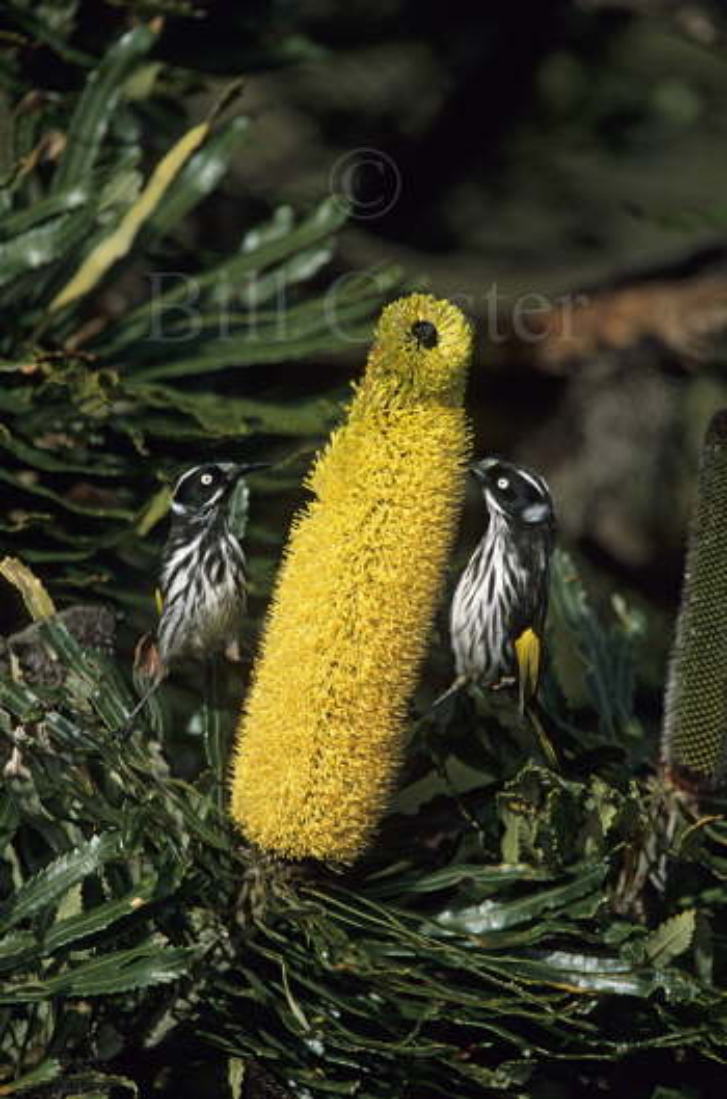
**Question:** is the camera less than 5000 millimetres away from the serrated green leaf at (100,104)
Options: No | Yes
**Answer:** Yes

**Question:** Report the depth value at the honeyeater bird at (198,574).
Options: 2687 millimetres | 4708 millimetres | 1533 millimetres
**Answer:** 1533 millimetres

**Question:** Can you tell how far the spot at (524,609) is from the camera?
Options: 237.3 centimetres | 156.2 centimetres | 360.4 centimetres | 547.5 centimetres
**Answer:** 156.2 centimetres

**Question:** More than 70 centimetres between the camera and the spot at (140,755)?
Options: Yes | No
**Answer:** Yes

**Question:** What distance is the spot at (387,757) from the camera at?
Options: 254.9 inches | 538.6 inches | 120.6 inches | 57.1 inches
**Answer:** 57.1 inches

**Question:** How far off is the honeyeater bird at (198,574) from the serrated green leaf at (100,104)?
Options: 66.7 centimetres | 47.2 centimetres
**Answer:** 47.2 centimetres

